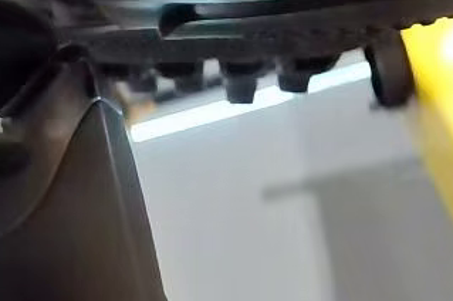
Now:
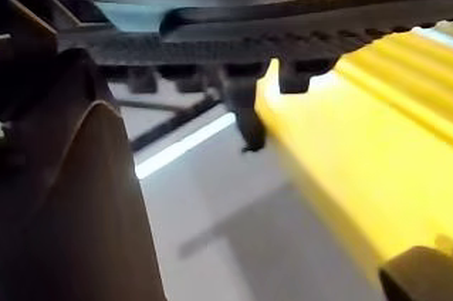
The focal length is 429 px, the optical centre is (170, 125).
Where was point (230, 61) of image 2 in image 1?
on the gripper
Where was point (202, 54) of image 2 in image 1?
on the gripper
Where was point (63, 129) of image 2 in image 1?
on the gripper
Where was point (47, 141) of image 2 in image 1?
on the gripper
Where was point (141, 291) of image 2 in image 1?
on the gripper
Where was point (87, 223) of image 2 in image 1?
on the gripper
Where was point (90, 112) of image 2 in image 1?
on the gripper
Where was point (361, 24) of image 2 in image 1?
on the gripper
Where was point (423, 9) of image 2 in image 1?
on the gripper
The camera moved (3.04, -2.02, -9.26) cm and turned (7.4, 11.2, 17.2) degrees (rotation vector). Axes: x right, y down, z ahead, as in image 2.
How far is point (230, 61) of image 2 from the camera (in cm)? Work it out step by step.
Match in image 1: it moves with the camera, so can't triangulate
Depth ≈ 9.2 cm
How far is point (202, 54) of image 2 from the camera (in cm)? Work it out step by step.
Match in image 1: it moves with the camera, so can't triangulate
Depth ≈ 8.8 cm
